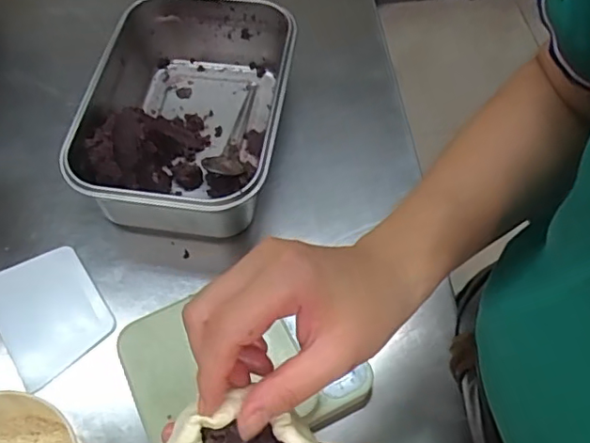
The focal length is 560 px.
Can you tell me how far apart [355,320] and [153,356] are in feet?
0.856

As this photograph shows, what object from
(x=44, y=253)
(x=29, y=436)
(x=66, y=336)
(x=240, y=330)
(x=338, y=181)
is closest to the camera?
(x=240, y=330)

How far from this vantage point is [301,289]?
255mm

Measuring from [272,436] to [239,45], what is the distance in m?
0.529

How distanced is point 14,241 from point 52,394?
181mm

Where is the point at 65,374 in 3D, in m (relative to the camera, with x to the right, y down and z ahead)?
(-0.209, 0.139, 0.496)

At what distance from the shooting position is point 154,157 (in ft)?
1.927

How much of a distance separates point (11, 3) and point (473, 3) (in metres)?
1.835

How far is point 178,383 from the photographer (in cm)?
46.3

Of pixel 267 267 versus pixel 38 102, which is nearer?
pixel 267 267

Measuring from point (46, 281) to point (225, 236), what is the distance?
0.182m

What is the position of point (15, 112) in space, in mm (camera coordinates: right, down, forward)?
(-355, -138, 701)

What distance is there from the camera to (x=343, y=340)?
10.56 inches

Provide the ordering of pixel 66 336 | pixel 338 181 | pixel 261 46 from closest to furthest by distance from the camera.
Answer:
pixel 66 336, pixel 338 181, pixel 261 46

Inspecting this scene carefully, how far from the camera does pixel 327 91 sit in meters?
0.691

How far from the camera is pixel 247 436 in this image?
0.836 ft

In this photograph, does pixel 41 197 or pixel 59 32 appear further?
pixel 59 32

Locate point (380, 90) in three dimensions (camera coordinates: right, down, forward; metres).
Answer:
(0.103, -0.158, 0.695)

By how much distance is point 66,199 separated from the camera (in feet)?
1.994

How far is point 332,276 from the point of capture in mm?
264

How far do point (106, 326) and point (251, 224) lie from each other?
0.175 metres

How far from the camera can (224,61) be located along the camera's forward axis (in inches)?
28.48

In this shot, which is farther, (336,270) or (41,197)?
(41,197)
